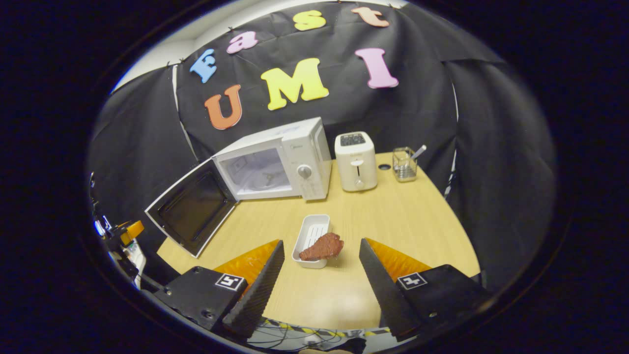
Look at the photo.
- How far from the camera would you say the surface at (386, 167) is, in centimeters? Answer in a sentence.
- From where the picture was taken, the surface at (386, 167) is about 60.7 centimeters away.
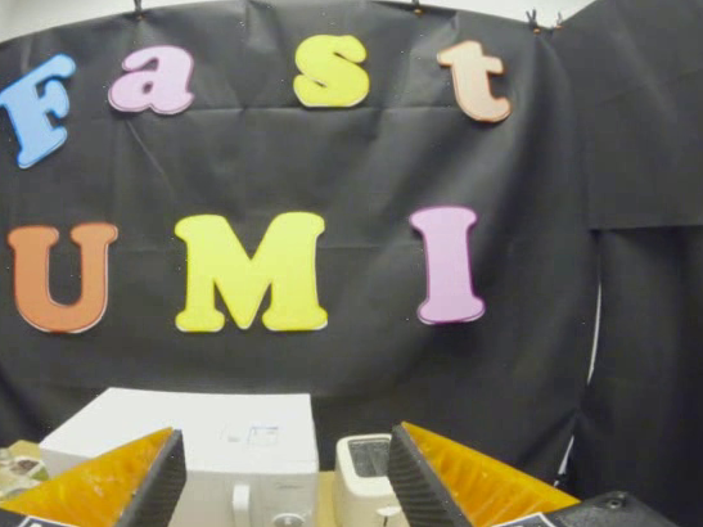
- How far from the camera would you say the white toaster near (365, 507) is, in centimeters? Answer in a sentence.
- From where the picture was taken, the white toaster near (365, 507) is about 51.6 centimeters away.
